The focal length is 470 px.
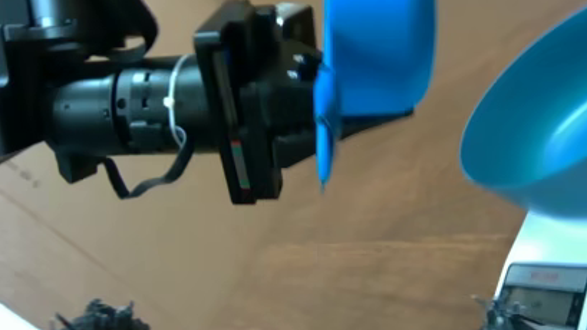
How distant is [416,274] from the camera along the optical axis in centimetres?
48.2

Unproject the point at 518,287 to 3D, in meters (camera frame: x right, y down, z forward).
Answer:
(0.162, 0.088, 0.329)

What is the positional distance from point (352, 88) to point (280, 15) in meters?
0.101

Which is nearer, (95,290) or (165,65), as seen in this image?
(165,65)

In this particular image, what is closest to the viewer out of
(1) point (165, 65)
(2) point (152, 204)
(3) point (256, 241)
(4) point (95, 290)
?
(1) point (165, 65)

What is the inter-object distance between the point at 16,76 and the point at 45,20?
34 mm

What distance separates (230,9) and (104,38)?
0.231 ft

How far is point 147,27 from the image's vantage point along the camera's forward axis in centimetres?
26.2

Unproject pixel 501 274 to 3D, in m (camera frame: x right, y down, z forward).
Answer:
(0.159, 0.084, 0.349)

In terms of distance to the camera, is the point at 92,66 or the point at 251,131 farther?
the point at 92,66

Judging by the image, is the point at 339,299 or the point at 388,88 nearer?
the point at 388,88

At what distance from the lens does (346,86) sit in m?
0.202

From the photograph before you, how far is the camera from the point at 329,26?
0.598ft

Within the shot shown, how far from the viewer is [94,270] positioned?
0.861 meters

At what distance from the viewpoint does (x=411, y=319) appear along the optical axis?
44.2 centimetres

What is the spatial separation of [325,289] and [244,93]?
0.469 m

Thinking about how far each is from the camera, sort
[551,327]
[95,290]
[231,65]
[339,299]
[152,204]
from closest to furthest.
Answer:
1. [231,65]
2. [551,327]
3. [339,299]
4. [95,290]
5. [152,204]

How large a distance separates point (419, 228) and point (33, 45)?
42.8cm

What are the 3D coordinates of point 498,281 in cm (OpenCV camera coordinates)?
(16.9, 9.6, 37.7)

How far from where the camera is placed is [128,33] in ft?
0.840

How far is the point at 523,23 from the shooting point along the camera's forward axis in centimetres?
66.0

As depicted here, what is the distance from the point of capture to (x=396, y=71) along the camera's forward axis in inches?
7.71

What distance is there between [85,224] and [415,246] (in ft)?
2.039
